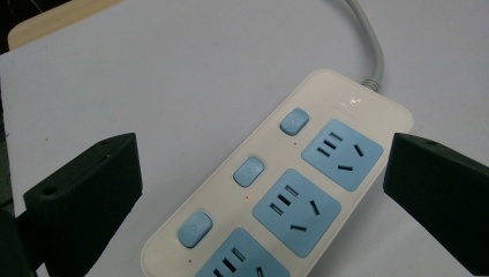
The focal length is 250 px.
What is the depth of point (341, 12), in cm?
23.9
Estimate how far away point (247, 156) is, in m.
0.147
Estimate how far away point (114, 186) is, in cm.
7.5
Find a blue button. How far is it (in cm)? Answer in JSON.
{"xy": [196, 227], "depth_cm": 12.9}
